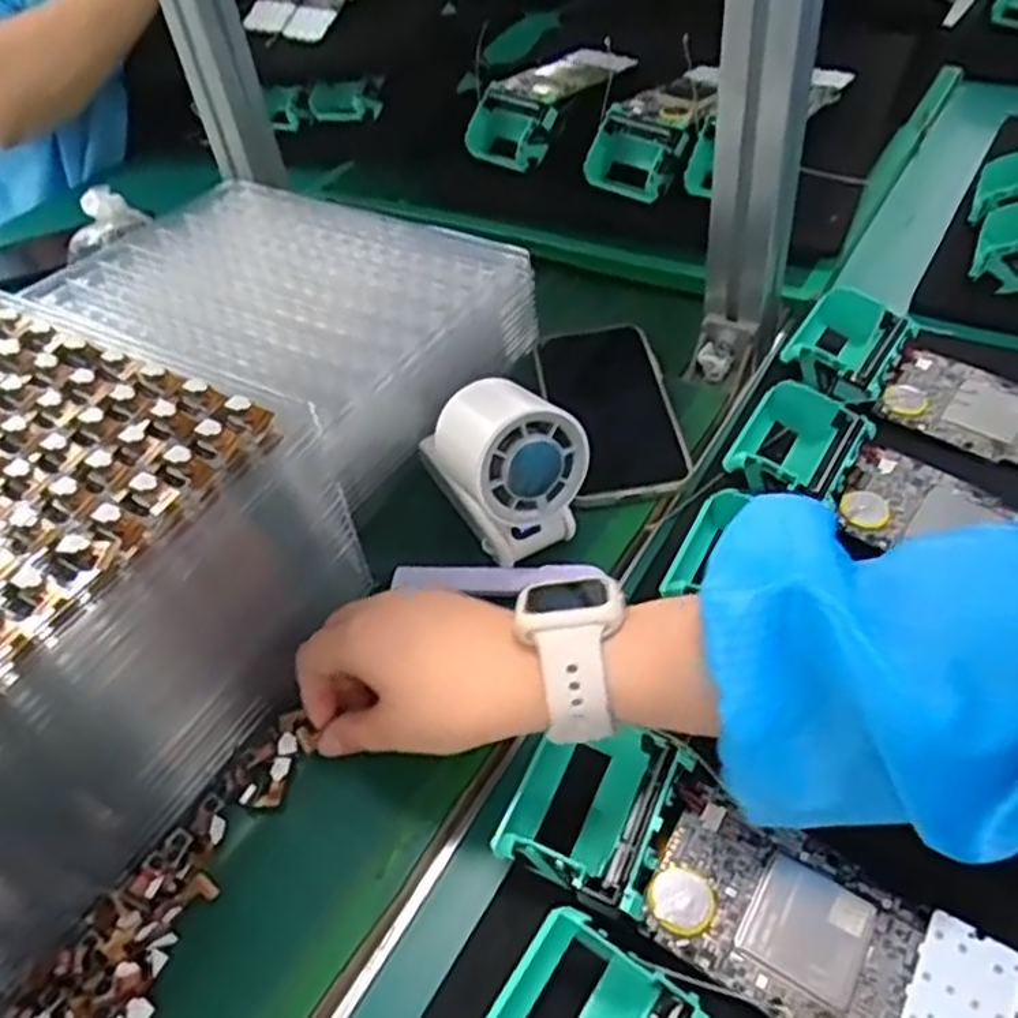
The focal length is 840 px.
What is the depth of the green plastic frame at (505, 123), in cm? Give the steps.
Edges: (470, 118), (550, 145)
Real span ≈ 7.2 cm
Span in the image = √((550 - 470)² + (145 - 118)²) = 84 px
Distance from the camera = focal length × real span / span in the image = 840 × 7.2 / 84 = 72.0 cm
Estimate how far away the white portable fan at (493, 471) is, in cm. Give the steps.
Edges: (461, 388), (570, 539)
Real span ≈ 9.7 cm
Span in the image = √((570 - 461)² + (539 - 388)²) = 186 px
Distance from the camera = focal length × real span / span in the image = 840 × 9.7 / 186 = 43.8 cm
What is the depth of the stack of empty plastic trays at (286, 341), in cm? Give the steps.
Edges: (24, 292), (536, 335)
Real span ≈ 35.5 cm
Span in the image = √((536 - 24)² + (335 - 292)²) = 514 px
Distance from the camera = focal length × real span / span in the image = 840 × 35.5 / 514 = 58.0 cm
